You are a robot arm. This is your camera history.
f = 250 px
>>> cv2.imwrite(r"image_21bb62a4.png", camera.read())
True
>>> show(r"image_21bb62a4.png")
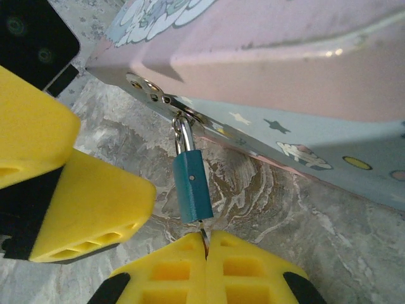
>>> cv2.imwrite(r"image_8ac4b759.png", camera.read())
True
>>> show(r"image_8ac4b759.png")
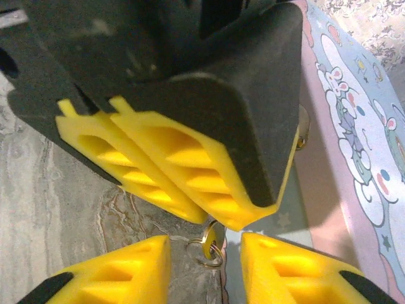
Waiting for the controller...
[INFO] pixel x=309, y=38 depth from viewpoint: 11.9 cm
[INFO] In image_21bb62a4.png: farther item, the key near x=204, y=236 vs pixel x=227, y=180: pixel x=227, y=180
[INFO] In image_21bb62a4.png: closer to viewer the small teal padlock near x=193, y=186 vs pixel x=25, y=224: the small teal padlock near x=193, y=186
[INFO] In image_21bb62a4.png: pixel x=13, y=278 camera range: 29.5 cm
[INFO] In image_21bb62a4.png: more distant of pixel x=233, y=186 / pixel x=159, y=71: pixel x=233, y=186
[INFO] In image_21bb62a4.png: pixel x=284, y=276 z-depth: 6.2 cm
